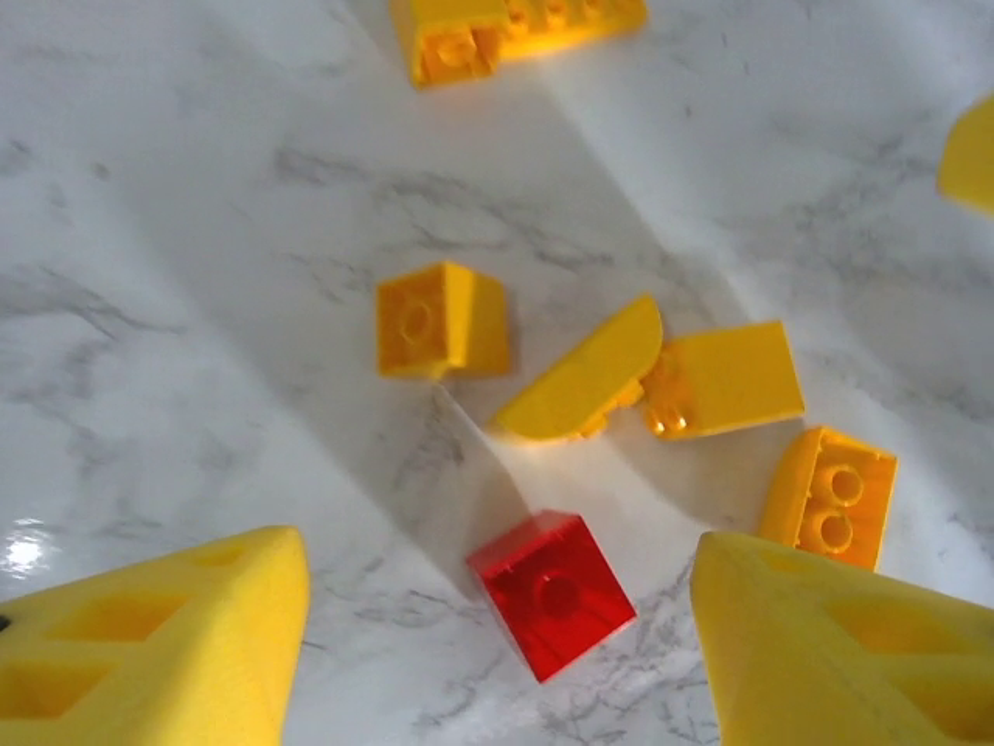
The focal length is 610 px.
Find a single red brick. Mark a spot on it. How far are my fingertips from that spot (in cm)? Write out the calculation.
Where the fingertips would meet: pixel (501, 560), depth: about 9.5 cm
Single red brick: pixel (550, 592), depth: about 16.1 cm
Ahead = object depth - fingertip depth = 16.1 - 9.5 = 6.6 cm
Right of the fingertips: about 1.4 cm
Down from the fingertips: about 2.9 cm
Straight-line distance = sqrt(ahead^2 + right^2 + down^2) = sqrt(6.6^2 + 1.4^2 + 2.9^2) = 7.3 cm
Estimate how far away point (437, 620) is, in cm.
19.3
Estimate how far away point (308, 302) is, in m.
0.204
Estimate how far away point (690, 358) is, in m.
0.190
